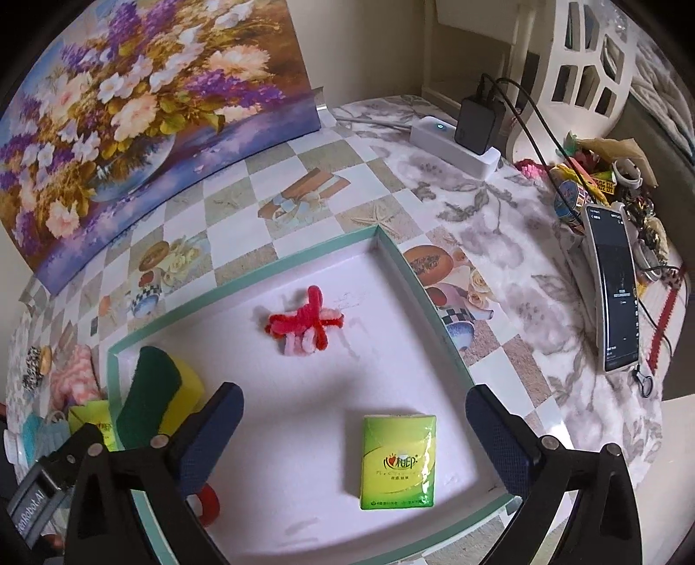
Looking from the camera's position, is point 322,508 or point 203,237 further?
point 203,237

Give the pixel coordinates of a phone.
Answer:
(617,296)

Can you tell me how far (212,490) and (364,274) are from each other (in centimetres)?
22.3

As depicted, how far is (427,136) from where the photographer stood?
0.28m

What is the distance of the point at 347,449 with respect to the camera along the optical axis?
168 millimetres

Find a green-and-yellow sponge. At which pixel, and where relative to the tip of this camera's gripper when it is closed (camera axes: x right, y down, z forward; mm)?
[152, 400], offset (-154, 36, 24)

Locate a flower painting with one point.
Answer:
(130, 109)

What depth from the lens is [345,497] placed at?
153mm

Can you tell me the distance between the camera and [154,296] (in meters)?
0.23

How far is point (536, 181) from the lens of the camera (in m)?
0.27

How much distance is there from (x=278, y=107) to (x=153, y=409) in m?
0.38

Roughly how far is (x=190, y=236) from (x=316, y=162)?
173 mm

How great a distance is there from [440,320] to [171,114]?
39.8 centimetres

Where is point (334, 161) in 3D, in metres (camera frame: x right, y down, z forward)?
(-0.021, -0.174, 0.288)

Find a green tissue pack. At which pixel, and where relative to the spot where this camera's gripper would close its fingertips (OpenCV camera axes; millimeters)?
(398, 461), offset (27, 58, 12)

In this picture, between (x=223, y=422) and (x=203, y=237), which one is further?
(x=203, y=237)

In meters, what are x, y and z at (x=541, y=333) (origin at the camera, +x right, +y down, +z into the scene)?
(0.167, 0.024, 0.190)

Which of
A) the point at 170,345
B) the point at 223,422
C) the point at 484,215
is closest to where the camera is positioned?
the point at 223,422

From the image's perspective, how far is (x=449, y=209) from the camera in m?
0.25

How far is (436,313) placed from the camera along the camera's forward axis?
0.18 metres

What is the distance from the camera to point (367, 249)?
226 mm
